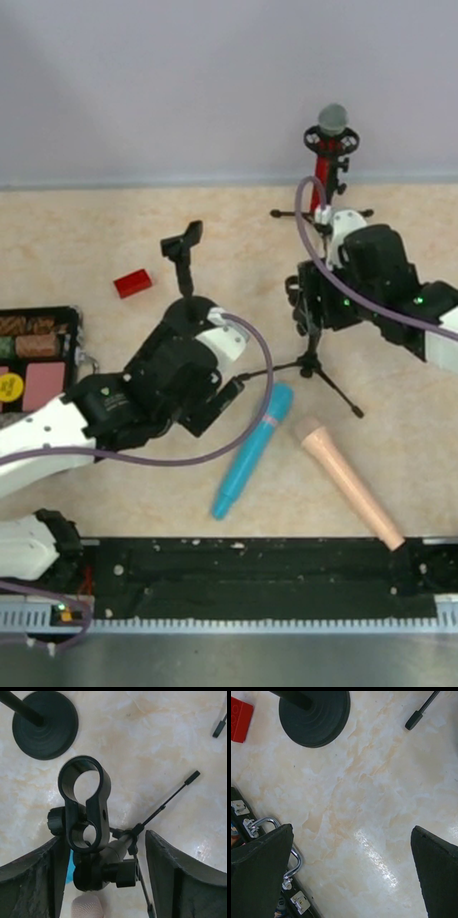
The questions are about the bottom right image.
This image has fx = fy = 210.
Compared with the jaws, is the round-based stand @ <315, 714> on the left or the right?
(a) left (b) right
a
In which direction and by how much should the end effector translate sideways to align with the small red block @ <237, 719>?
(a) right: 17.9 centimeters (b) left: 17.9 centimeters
b
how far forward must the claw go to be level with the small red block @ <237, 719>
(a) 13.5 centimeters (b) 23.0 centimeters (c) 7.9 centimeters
b
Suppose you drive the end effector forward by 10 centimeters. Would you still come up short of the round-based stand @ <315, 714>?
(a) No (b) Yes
b
